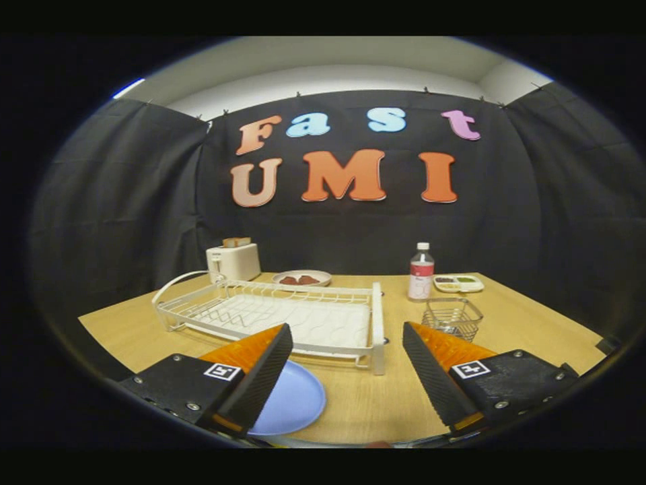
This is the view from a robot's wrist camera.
(1) Could you estimate how far the rack at column 282, row 316 is from the camera? [cm]
Solution: approx. 47.5 cm
(2) Is the toaster at column 233, row 261 in excess of 50 cm from the lens? Reply YES or NO.
Solution: YES
(3) Work out how far the plate at column 291, row 401 is from the camera's viewpoint. [cm]
Solution: approx. 19.9 cm
(4) Determine whether the table at column 369, row 404 or the bottle at column 421, row 271 is closer to the camera.
Solution: the table
(5) Can you tell how far the small tray at column 458, row 283 is from the camera? [cm]
Solution: approx. 58.4 cm
